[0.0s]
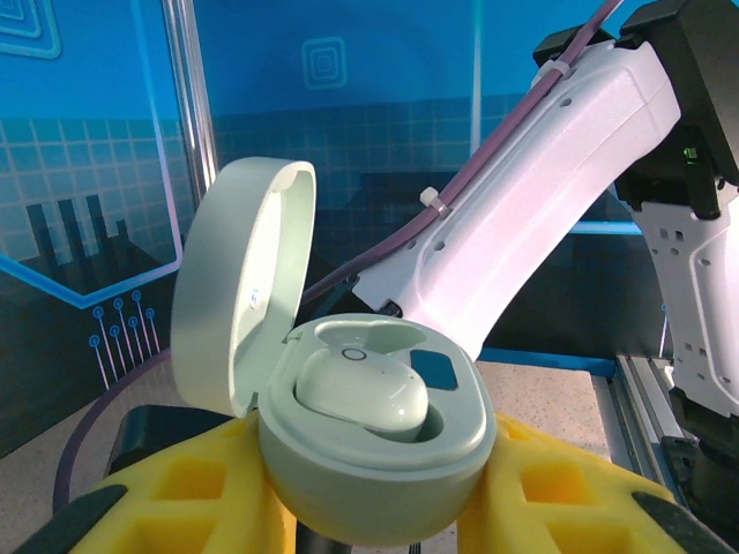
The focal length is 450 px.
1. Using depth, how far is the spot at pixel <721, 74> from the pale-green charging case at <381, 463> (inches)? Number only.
9.7
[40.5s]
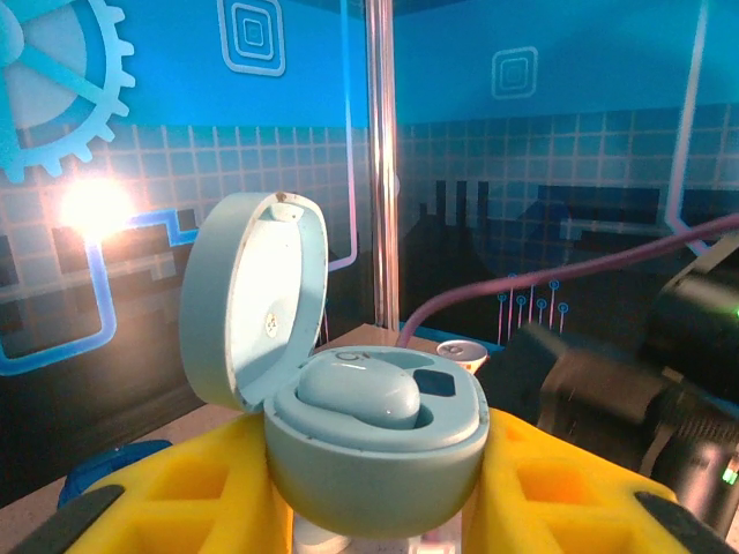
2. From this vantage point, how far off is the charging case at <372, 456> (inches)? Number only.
2.4
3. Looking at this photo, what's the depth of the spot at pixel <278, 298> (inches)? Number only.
3.8
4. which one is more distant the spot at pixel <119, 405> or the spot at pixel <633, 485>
spot at pixel <119, 405>
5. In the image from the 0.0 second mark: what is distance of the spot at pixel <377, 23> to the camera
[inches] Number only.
27.1
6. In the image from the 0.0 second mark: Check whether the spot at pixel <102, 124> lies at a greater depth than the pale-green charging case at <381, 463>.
yes
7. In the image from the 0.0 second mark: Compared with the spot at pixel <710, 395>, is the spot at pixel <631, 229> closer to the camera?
no
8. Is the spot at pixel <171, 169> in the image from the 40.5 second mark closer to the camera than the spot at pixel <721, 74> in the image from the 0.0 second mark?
no
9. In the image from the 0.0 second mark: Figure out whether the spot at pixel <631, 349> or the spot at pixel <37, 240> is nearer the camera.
spot at pixel <37, 240>
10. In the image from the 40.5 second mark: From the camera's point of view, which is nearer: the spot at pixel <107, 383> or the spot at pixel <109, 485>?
spot at pixel <109, 485>
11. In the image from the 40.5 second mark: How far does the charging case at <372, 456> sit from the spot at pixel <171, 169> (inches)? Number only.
24.2
